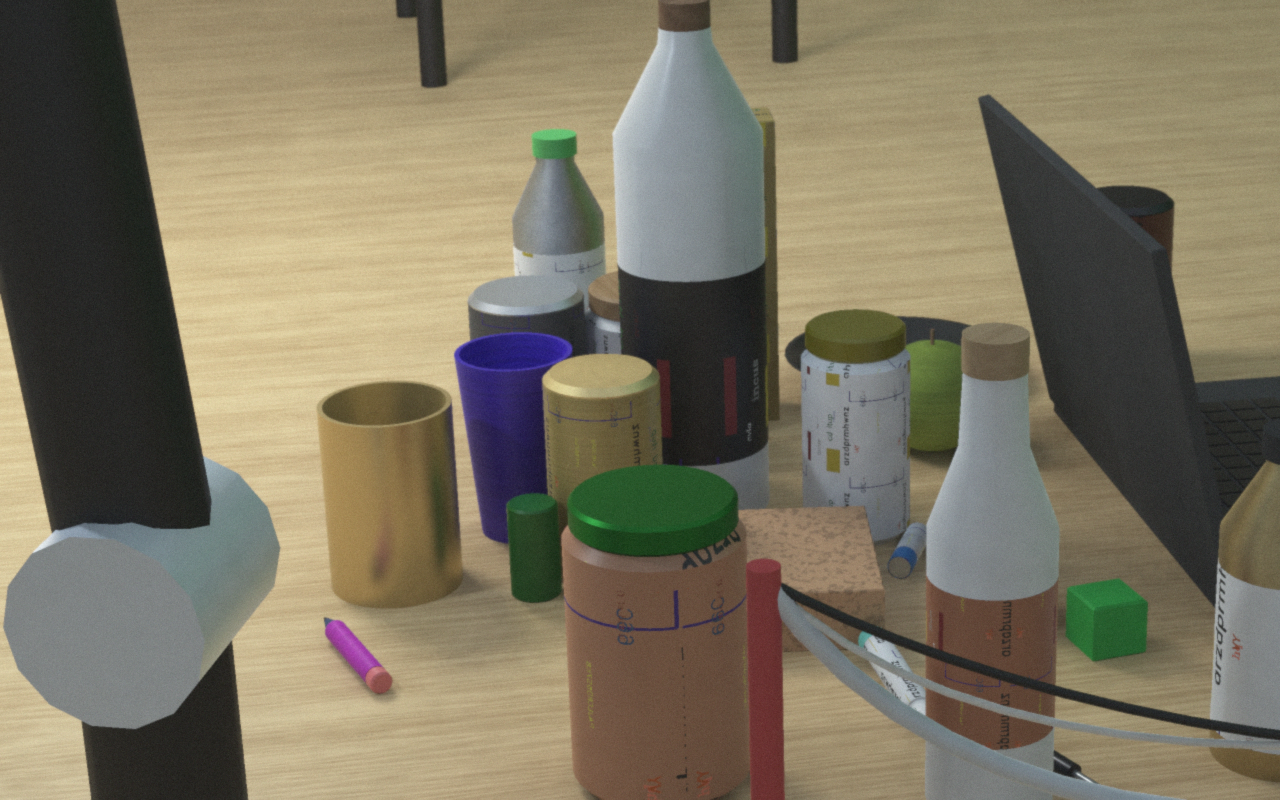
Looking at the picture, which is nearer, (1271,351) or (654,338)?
(654,338)

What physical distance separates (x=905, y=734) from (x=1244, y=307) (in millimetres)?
724

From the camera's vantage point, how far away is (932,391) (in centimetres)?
155.3

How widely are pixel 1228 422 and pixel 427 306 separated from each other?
63.7 centimetres

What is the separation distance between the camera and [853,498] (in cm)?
143.6

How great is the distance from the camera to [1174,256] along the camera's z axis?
196.8cm

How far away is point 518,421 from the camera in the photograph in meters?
1.440

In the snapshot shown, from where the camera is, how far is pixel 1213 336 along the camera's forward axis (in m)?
1.784

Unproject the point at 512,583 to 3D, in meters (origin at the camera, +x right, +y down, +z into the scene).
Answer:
(-0.072, 0.104, 1.400)

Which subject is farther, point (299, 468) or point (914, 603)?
point (299, 468)

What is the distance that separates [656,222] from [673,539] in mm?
349

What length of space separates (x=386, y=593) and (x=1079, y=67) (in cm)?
142.6

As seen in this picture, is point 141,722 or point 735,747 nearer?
point 141,722

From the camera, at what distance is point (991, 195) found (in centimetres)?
215.2

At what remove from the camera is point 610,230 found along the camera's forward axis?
2.091 metres

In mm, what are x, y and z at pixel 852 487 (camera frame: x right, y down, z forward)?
(123, 51, 1434)

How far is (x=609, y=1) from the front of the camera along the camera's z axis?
118.97 inches
